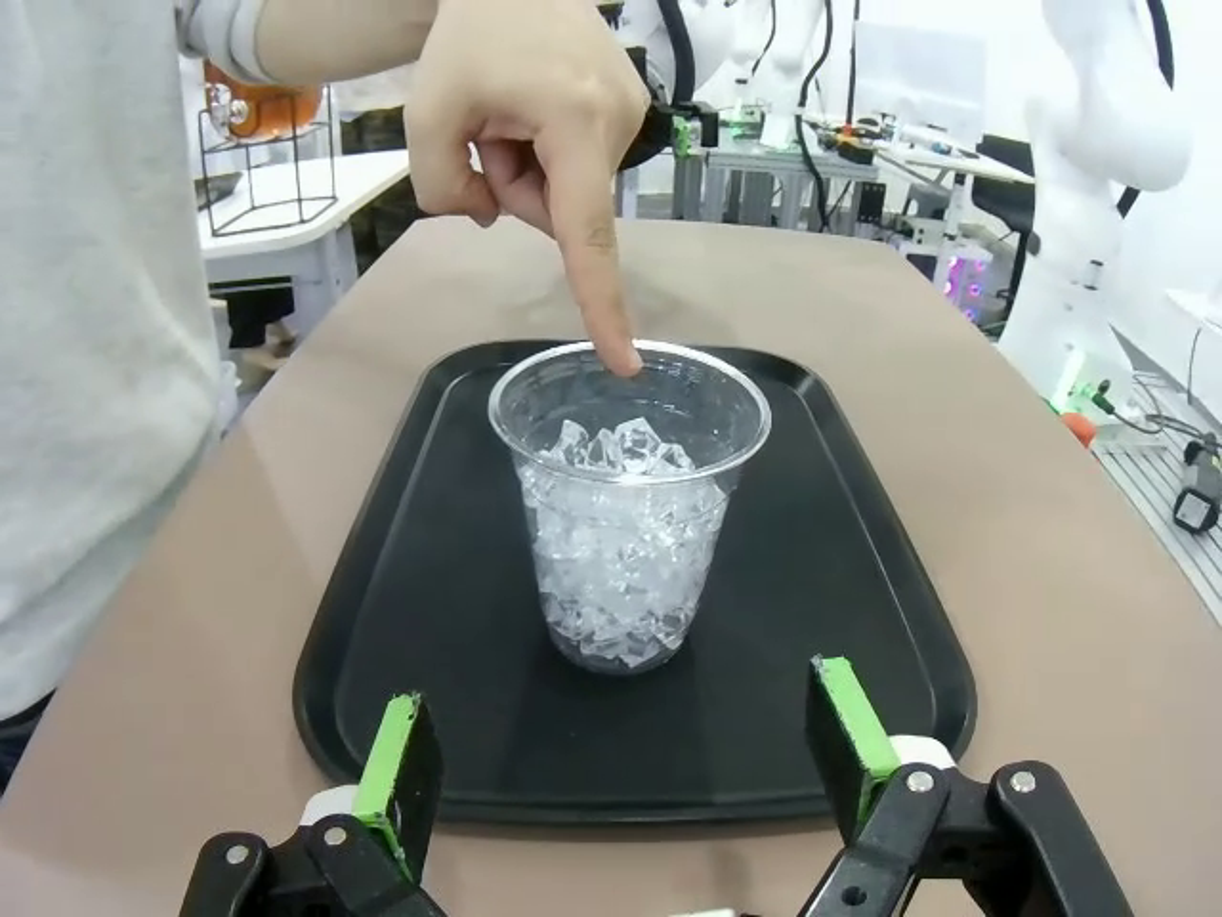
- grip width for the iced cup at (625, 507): 7 cm.
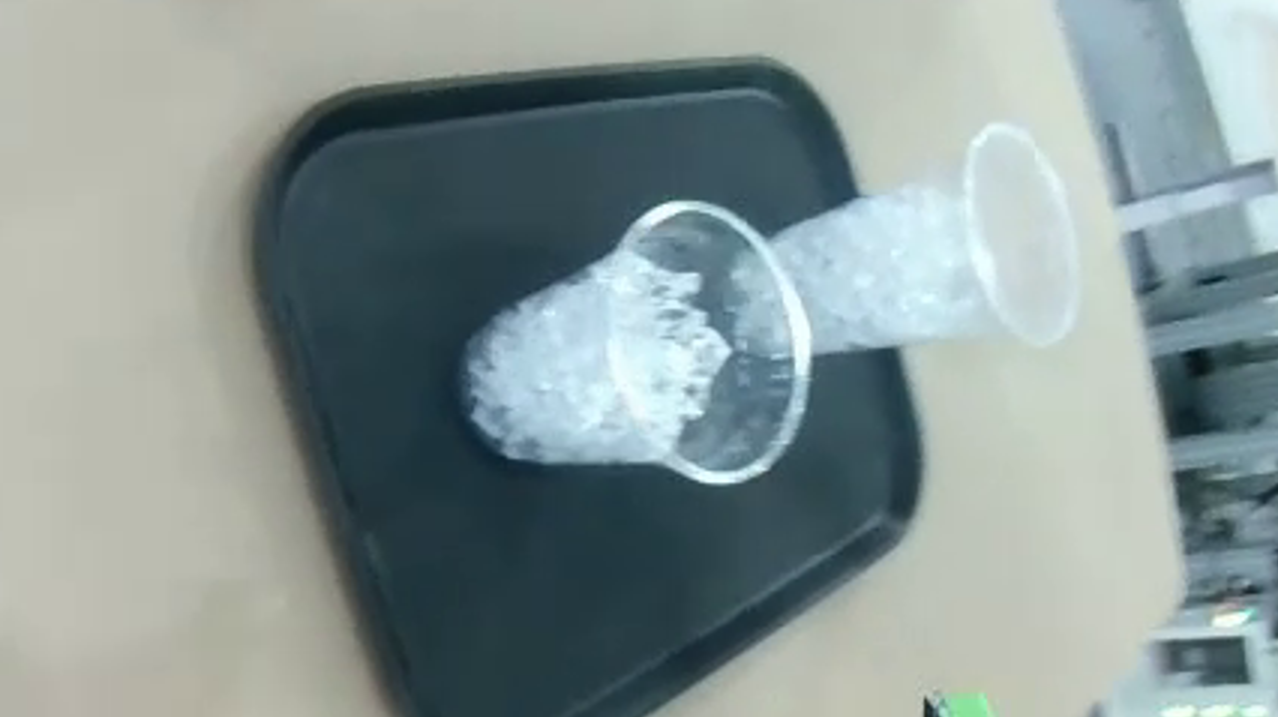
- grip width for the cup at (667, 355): 11 cm.
